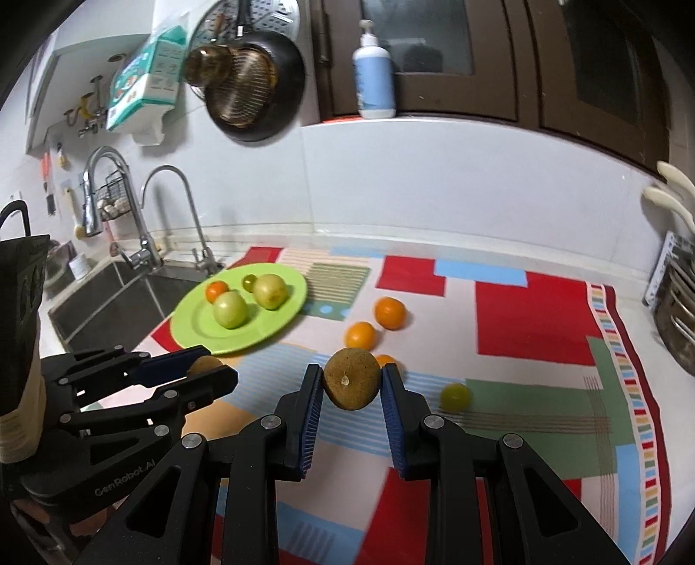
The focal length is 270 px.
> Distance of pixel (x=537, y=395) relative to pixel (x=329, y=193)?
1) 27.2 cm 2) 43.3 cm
2)
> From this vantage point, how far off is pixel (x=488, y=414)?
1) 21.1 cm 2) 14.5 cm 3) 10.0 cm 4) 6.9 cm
1)
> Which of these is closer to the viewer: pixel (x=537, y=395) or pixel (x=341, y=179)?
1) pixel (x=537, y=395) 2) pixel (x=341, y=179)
1)
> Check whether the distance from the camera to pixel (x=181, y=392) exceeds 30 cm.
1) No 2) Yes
1)
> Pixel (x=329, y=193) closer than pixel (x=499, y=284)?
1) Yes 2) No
2)
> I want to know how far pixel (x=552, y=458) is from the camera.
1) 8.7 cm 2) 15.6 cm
2)
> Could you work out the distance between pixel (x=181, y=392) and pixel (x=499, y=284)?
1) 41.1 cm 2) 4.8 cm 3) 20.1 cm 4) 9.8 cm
1)
